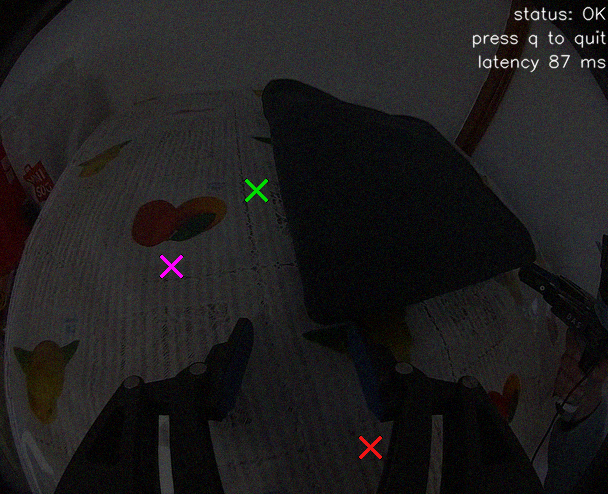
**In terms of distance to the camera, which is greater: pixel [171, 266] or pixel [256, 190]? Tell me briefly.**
Comparing pixel [171, 266] with pixel [256, 190], the object at greater depth is pixel [256, 190].

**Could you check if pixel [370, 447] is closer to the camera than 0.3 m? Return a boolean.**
true

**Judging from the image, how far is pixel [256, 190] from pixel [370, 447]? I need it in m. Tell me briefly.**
The distance of pixel [256, 190] from pixel [370, 447] is about 0.219 m.

